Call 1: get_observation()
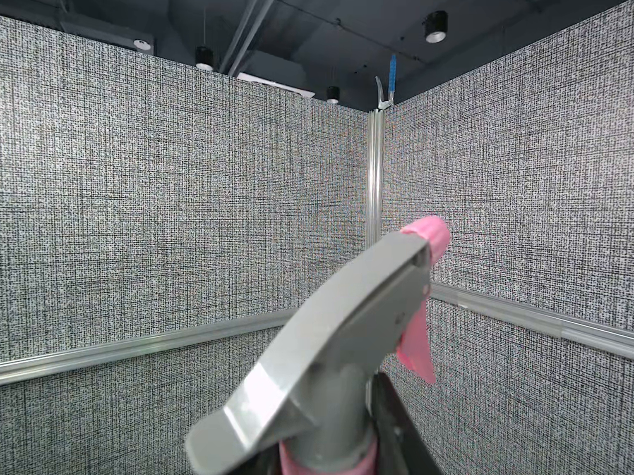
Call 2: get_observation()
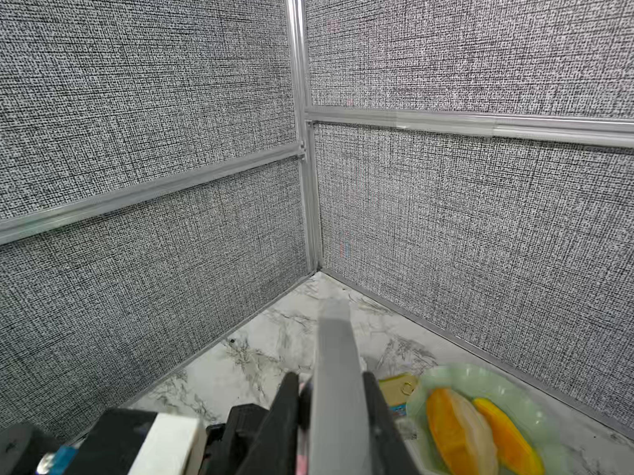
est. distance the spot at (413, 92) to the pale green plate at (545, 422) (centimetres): 59.9
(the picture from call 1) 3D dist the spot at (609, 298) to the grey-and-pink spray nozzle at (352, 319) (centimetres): 56.4
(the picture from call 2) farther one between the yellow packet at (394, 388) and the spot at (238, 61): spot at (238, 61)
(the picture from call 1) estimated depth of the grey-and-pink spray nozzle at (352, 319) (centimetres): 7.3
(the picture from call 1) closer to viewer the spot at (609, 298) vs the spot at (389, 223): spot at (609, 298)
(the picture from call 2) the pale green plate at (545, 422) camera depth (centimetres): 44.0
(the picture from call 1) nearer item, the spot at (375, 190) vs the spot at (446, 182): spot at (446, 182)
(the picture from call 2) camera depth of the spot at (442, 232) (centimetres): 62.0
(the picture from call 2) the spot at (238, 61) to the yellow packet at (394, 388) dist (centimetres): 73.0
